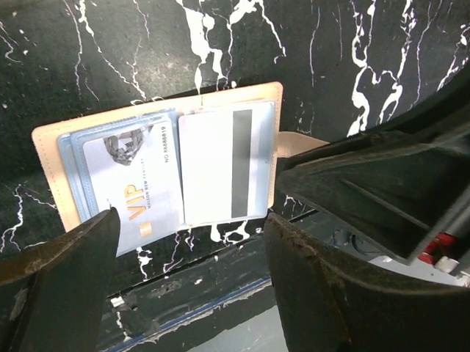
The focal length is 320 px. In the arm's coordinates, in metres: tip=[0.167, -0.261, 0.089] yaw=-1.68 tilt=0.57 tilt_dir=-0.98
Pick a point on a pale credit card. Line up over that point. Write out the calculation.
Pale credit card: at (131, 161)
Where the gripper would land: (145, 162)
Gap right in the picture ≈ -0.009 m
Gap up in the picture ≈ 0.003 m
Picture right, in the arm's axes = (cos(yaw), sin(yaw)) = (cos(-1.68), sin(-1.68)) = (-0.109, -0.994)
Picture up, in the arm's axes = (-sin(yaw), cos(yaw)) = (0.994, -0.109)
Move = gap right * picture right + gap up * picture up = -0.009 * (-0.109, -0.994) + 0.003 * (0.994, -0.109) = (0.004, 0.009) m
Target = tip + move = (0.167, -0.261) + (0.004, 0.009) = (0.171, -0.252) m
Distance to move = sqrt(0.004^2 + 0.009^2) = 0.010 m
Lined up before moving (within 0.02 m)? 0.010 < 0.02, so yes
